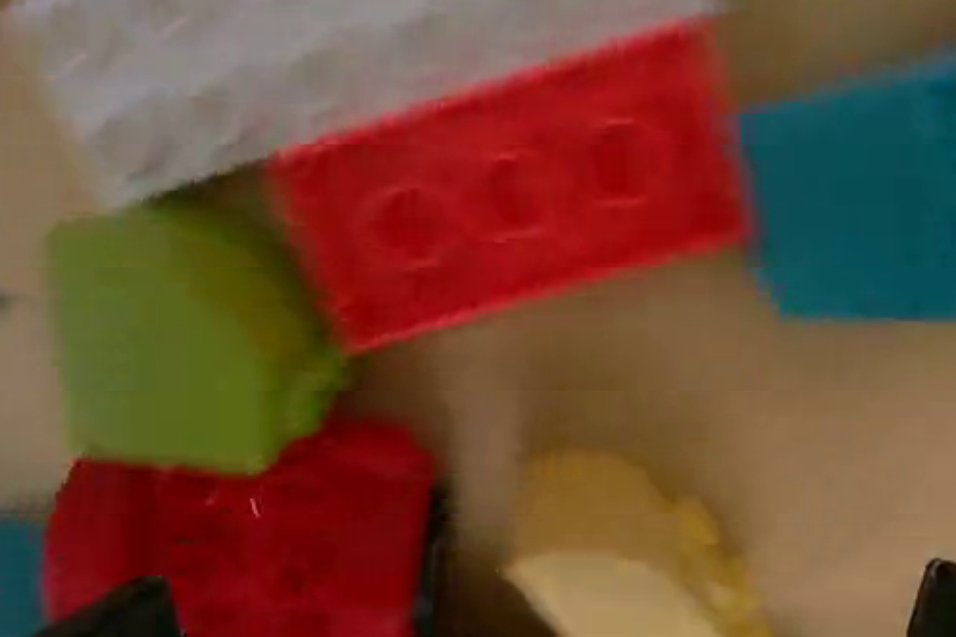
How far does the arm still need to advance before the fingertips are even with the sloped yellow block located at column 626, row 570? Tell me briefly.
1.6 centimetres along the approach axis.

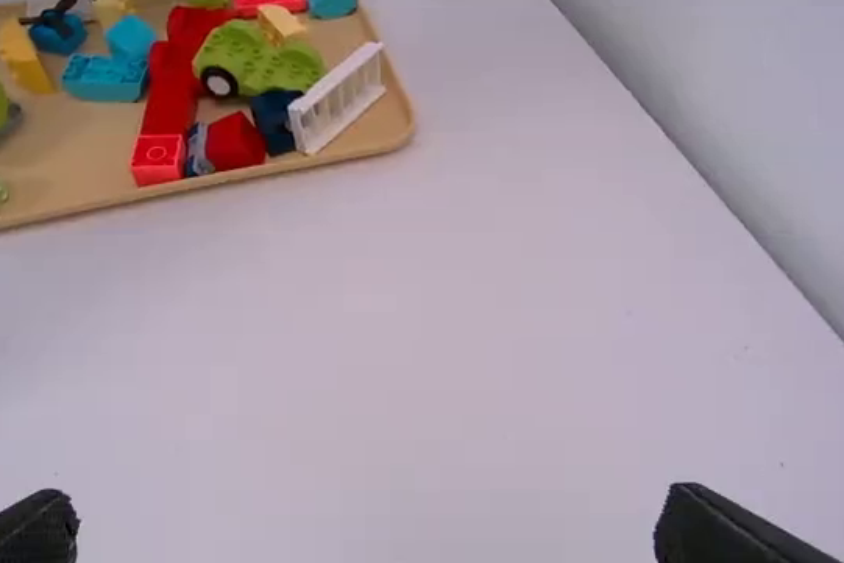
How far does the arm still need to advance before the fingertips are even with the tan tray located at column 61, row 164? Tell me briefly.
37.2 centimetres along the approach axis.

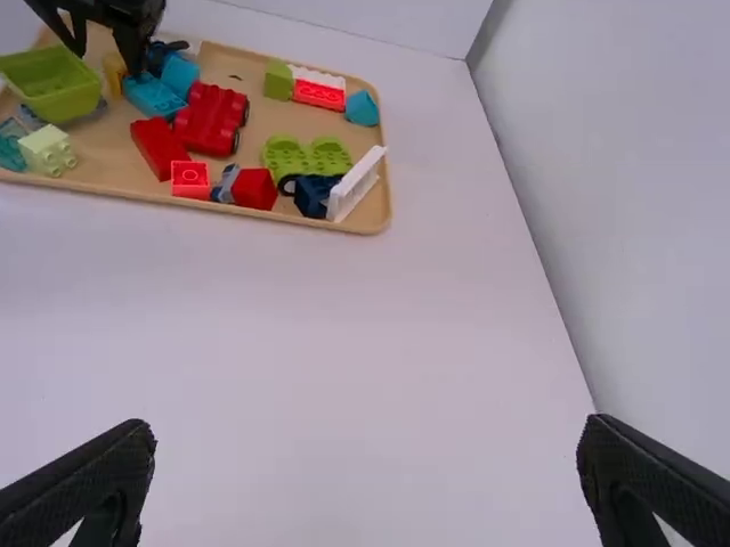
How far does the arm still need to advance before the fingertips are even with the block located at column 161, row 148? Tell me briefly.
35.4 centimetres along the approach axis.

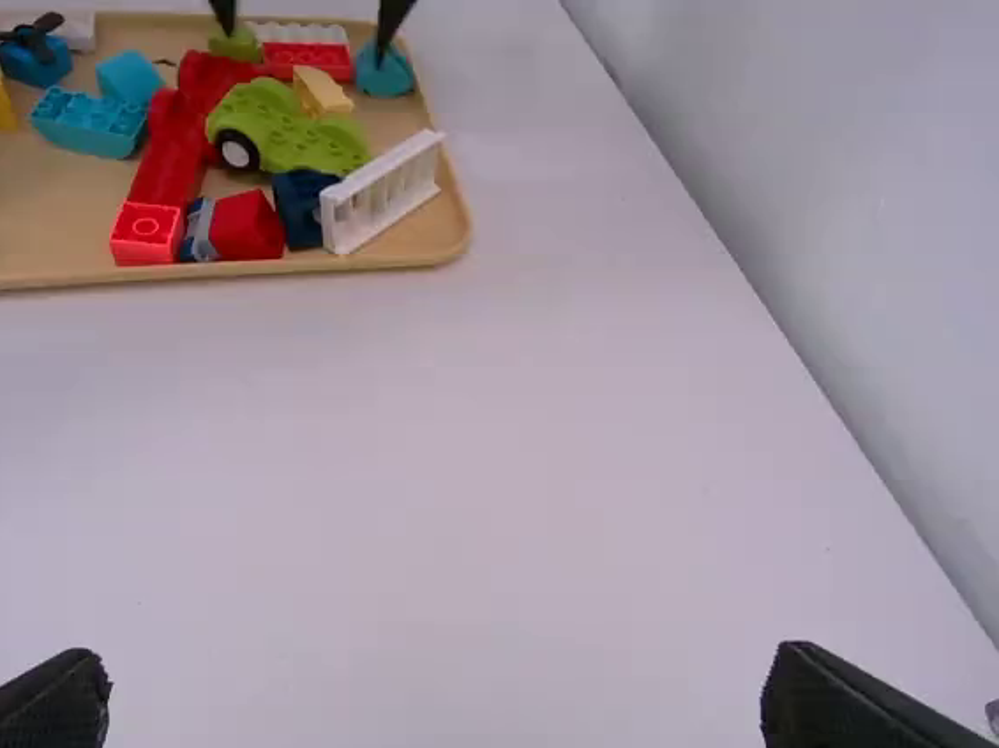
How far does the arm still need to advance before the fingertips are even with the yellow block located at column 322, row 96? Tell me briefly.
42.6 centimetres along the approach axis.

